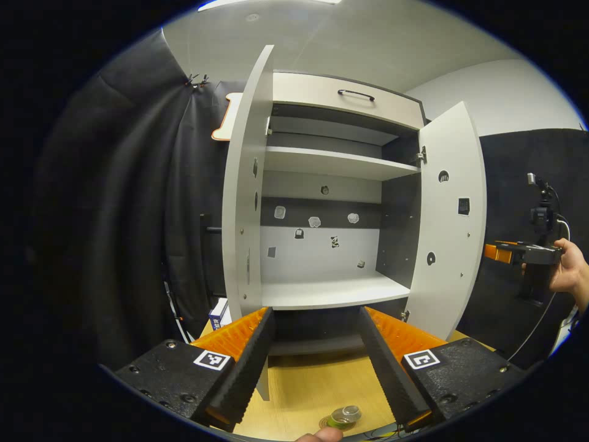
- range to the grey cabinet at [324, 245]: 73.0 cm
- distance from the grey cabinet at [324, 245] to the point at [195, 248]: 54.1 cm
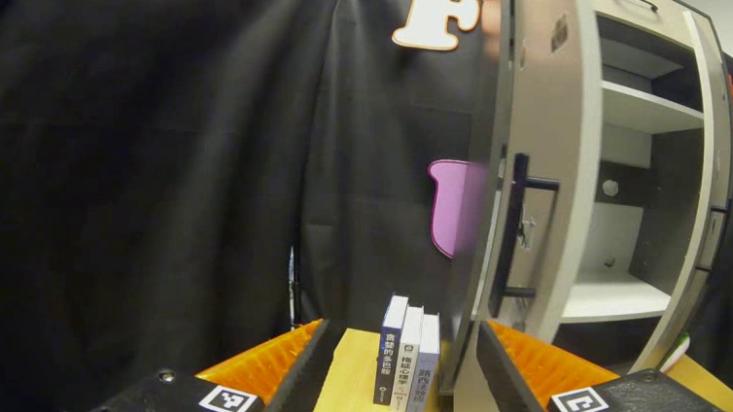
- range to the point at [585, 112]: 15.0 cm
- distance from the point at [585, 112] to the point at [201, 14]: 55.7 cm
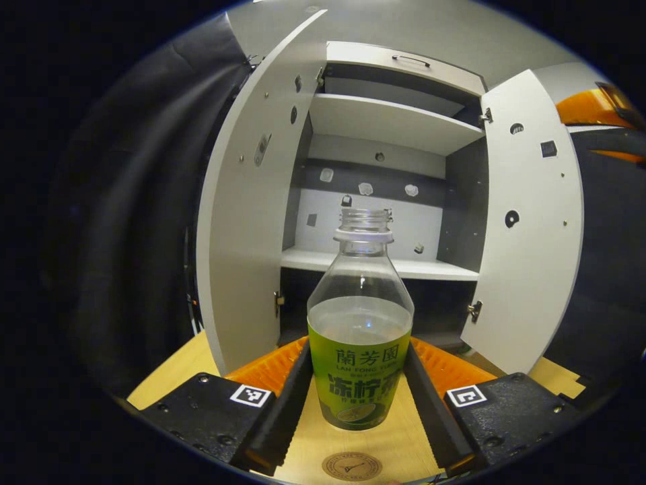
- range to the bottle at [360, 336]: 9.2 cm
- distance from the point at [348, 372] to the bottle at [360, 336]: 2.7 cm
